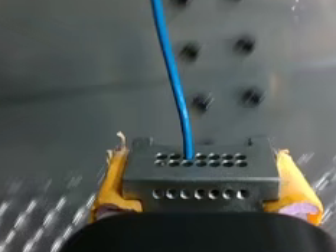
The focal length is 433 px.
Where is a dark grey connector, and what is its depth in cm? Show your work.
Pixel: (202, 167)
Endpoints: (123, 174), (277, 174)
Span in pixels = 277 - 123 = 154 px
Real span: about 4.0 cm
Distance = focal length * real span / span in pixels = 433 * 4.0 / 154 = 11.2 cm
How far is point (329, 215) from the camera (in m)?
0.25
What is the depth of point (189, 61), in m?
0.24
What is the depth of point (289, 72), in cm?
23.7
